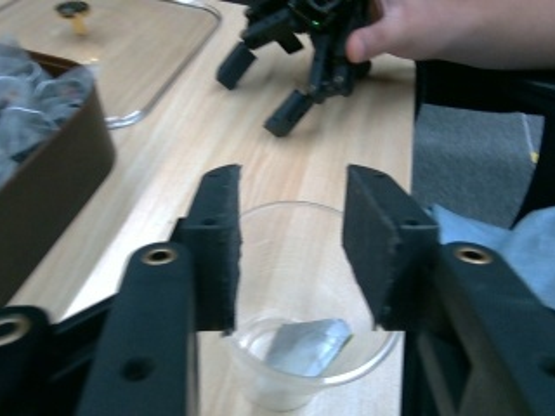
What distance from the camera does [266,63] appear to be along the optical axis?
391mm

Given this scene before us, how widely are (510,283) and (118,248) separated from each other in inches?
8.78

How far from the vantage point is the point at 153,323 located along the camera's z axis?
0.058 meters

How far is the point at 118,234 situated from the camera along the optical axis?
0.244 m

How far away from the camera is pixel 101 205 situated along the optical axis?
258 millimetres

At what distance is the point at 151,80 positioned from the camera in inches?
14.00

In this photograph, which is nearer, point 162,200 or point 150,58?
point 162,200

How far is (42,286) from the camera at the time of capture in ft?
0.712

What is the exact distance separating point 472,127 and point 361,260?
1.577 meters

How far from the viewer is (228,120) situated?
329mm

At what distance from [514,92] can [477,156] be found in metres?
1.098

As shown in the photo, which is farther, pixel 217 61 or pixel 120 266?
pixel 217 61

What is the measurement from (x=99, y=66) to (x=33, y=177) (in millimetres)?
206

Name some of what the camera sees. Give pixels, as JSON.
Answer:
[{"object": "small silvery packet", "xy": [304, 344]}]

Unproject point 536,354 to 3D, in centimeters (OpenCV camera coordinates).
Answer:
(3.6, 2.0, 5.2)

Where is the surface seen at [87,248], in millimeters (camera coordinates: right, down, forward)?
(-121, 26, 236)

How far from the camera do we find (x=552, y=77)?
0.354 meters

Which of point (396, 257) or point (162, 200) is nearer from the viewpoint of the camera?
point (396, 257)
